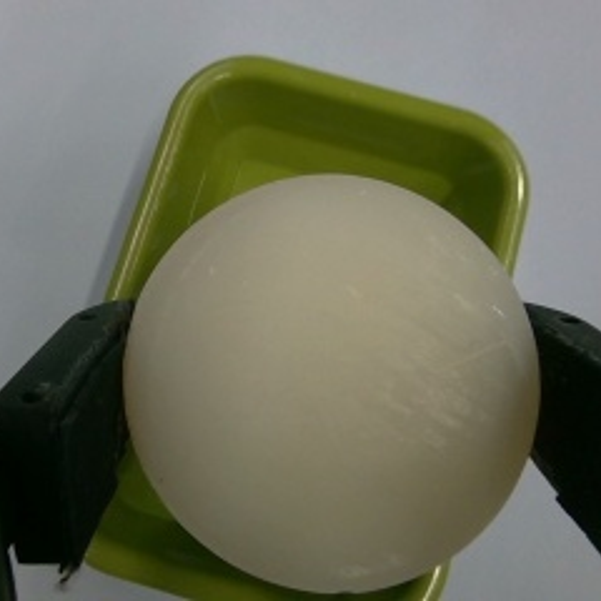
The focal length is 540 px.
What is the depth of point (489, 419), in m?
0.08
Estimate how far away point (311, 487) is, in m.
0.07
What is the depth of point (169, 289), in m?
0.08
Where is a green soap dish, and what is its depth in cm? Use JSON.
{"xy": [271, 118], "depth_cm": 15.0}
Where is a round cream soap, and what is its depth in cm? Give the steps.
Pixel: (334, 361)
Endpoints: (126, 384), (537, 384)
Apparent size = 537 - 126 = 411 px
Physical size ~ 6.1 cm
Depth = focal length * physical size / apparent size = 540 * 6.1 / 411 = 8.0 cm
